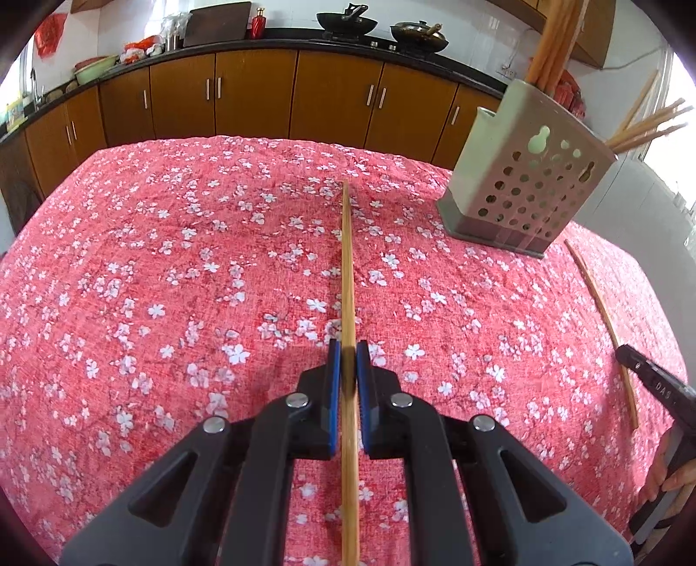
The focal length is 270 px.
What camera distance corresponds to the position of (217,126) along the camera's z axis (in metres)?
1.042

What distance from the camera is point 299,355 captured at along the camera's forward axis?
0.126 m

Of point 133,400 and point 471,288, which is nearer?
point 133,400

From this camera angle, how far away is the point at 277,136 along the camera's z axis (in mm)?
1138

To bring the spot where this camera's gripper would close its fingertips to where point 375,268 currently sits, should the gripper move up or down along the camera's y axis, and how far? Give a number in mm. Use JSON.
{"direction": "up", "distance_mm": 45}

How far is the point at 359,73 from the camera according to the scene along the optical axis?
36.17 inches

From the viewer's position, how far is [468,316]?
0.162m

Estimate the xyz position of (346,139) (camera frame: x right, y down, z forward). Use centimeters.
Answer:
(-0.3, -71.8, 119.1)

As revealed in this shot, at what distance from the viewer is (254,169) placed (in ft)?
0.741

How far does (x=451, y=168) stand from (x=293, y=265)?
58.00 inches

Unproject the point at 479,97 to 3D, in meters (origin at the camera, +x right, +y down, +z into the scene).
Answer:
(0.664, -0.938, 0.980)

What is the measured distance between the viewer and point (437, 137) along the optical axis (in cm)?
118.1

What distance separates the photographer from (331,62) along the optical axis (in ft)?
2.855

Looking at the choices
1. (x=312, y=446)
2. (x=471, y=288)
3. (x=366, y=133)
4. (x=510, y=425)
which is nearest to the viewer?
(x=312, y=446)

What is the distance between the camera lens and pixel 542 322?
0.172 metres

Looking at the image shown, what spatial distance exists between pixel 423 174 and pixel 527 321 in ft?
0.625

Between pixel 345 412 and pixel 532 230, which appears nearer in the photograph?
pixel 345 412

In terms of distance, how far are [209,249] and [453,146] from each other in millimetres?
1441

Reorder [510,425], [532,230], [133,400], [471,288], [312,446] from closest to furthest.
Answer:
[312,446] < [133,400] < [510,425] < [471,288] < [532,230]

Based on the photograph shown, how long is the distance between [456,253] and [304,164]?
16.7 centimetres

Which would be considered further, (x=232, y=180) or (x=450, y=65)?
(x=450, y=65)

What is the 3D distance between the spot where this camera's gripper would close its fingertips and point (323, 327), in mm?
19

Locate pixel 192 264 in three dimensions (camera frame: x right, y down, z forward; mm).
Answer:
(-97, -12, 148)

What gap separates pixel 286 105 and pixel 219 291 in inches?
48.38

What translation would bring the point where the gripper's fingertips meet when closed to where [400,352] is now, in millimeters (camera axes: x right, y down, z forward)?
(29, 2, 7)

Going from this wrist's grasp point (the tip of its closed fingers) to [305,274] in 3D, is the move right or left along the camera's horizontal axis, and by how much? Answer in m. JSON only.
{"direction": "left", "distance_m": 0.025}

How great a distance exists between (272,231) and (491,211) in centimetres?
17.3
